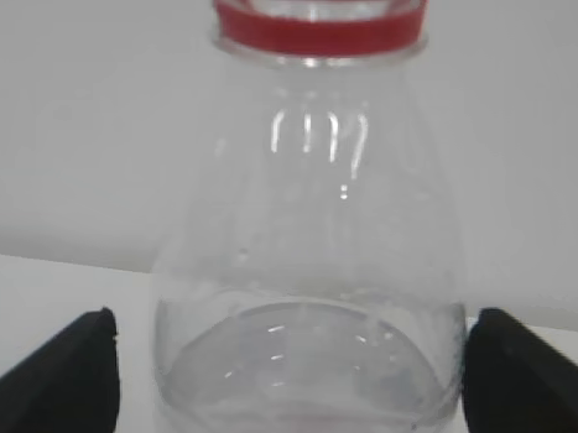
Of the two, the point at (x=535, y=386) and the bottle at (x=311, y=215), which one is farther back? The bottle at (x=311, y=215)
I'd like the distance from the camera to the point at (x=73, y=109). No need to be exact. Around 37 cm
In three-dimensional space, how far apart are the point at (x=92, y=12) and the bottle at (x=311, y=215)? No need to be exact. Around 17 cm
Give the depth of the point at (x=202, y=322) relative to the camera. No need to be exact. Around 35 cm
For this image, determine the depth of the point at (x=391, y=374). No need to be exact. Around 32 cm
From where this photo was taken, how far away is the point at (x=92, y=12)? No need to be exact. Around 33 cm
